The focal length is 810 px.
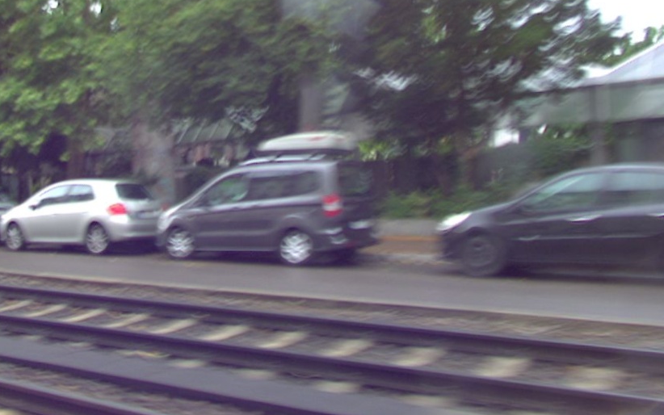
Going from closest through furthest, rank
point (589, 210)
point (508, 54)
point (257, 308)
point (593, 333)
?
1. point (593, 333)
2. point (257, 308)
3. point (589, 210)
4. point (508, 54)

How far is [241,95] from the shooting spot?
16.4 metres

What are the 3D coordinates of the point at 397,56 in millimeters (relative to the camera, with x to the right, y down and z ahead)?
(1351, -3173, 17883)

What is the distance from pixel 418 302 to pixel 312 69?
9607 millimetres

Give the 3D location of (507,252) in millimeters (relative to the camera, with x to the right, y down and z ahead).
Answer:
(2295, 585, 11648)

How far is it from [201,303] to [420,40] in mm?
10058

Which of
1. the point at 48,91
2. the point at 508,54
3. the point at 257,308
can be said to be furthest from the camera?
the point at 48,91

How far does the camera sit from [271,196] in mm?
13396

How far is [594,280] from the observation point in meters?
11.0

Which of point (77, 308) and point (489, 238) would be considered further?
point (489, 238)

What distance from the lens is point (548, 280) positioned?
11.0 m

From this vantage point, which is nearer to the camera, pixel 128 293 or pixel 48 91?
pixel 128 293

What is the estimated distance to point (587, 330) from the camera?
285 inches

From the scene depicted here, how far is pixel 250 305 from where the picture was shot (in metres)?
8.76

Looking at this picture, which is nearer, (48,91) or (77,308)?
(77,308)

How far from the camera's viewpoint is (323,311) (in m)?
8.12

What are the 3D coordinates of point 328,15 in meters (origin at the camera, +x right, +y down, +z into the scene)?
(-0.10, -3.70, 16.24)

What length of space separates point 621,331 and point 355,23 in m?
11.7

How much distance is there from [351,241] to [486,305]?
176 inches

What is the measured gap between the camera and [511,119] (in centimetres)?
1800

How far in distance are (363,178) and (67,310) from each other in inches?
250

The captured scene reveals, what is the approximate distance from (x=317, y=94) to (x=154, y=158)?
6.61 metres

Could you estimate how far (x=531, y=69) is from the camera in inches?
624
